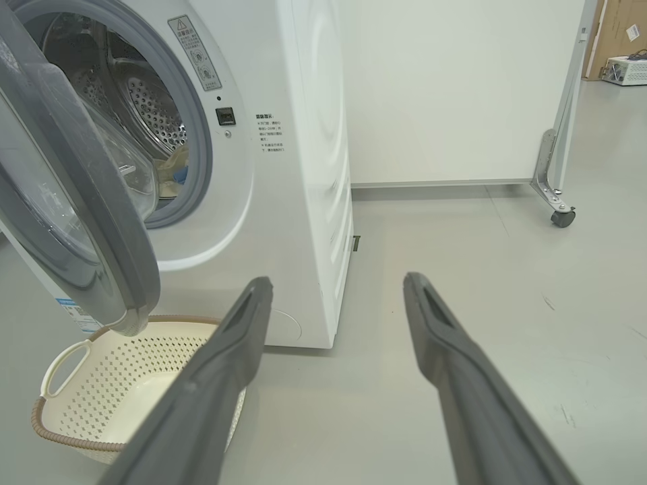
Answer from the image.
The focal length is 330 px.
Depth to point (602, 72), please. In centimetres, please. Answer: around 225.9cm
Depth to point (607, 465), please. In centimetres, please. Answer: around 45.0cm
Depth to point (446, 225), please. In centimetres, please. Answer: around 102.8cm
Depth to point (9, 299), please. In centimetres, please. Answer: around 100.6cm
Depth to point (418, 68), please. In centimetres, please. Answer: around 92.6cm
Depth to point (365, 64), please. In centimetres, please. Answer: around 93.9cm
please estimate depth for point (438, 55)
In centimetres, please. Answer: around 90.3cm
